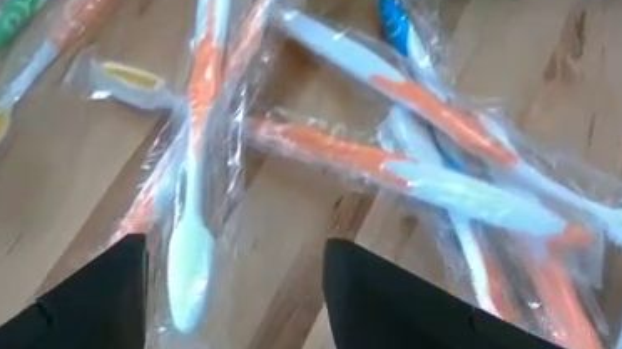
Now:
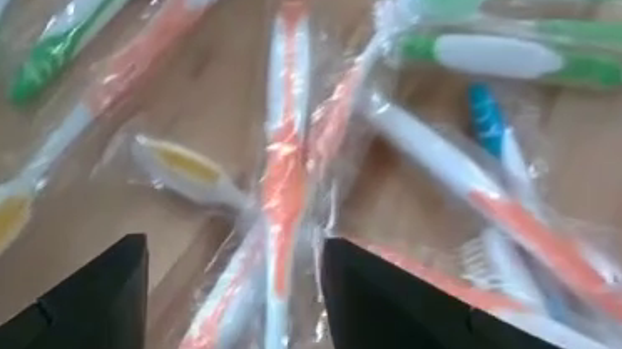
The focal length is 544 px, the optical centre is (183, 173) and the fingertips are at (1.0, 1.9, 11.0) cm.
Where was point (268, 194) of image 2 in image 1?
[194, 93]
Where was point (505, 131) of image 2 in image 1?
[409, 28]
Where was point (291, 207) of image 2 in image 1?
[212, 101]
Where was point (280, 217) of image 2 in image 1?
[202, 109]
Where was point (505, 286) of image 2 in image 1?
[407, 149]
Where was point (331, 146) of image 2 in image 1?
[247, 52]
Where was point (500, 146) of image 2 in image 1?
[406, 41]
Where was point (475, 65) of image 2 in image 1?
out of view
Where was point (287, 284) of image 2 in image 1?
[206, 152]
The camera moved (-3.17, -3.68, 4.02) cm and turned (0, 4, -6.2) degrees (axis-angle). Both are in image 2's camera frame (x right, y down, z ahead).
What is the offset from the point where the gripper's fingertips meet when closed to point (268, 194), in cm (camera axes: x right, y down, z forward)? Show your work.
Match in image 1: (194, 93)
Lens distortion: small
Without the rotation = (194, 93) rotated by (0, -4, 6.2) degrees = (165, 93)
Shift in x = 165 - 268 = -103 px
Pixels from centre = 165 - 183 = -18 px
Depth = (focal length · move right - pixels from centre · move ahead) / shift = (544 · (-3.17) - (-18) · 4.02) / (-103) = (-1724.48 - (-72.36)) / (-103) = -1652.12 / (-103) = 16.0 cm
Right of the camera = (x - centre x) · depth / focal length = (268 - 183) · 16.0 / 544 = 2.5 cm
Down from the camera = (y - centre y) · depth / focal length = (194 - 173) · 16.0 / 544 = 0.6 cm
Offset = (right, down, depth) - fingertips = (2.5, 0.6, 16.0) - (1.0, 1.9, 11.0) = (1.5, -1.3, 5.0) cm
Between the fingers? no
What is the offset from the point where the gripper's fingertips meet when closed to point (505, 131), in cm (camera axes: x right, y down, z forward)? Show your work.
Match in image 1: (409, 28)
Lens distortion: small
Without the rotation = (409, 28) rotated by (0, -4, 6.2) degrees = (379, 54)
Shift in x = 379 - 505 = -126 px
Pixels from centre = 379 - 183 = 196 px
Depth = (focal length · move right - pixels from centre · move ahead) / shift = (544 · (-3.17) - 196 · 4.02) / (-126) = (-1724.48 - 787.92) / (-126) = -2512.4 / (-126) = 19.9 cm
Right of the camera = (x - centre x) · depth / focal length = (505 - 183) · 19.9 / 544 = 11.8 cm
Down from the camera = (y - centre y) · depth / focal length = (131 - 173) · 19.9 / 544 = -1.5 cm
Offset = (right, down, depth) - fingertips = (11.8, -1.5, 19.9) - (1.0, 1.9, 11.0) = (10.8, -3.4, 8.9) cm
Between the fingers? no
